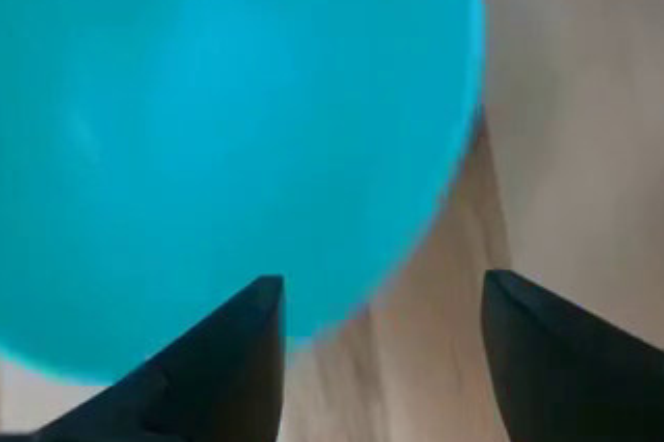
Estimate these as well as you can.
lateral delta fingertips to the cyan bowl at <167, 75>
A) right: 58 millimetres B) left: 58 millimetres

B

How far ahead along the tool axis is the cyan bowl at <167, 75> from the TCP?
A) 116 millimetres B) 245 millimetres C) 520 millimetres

A

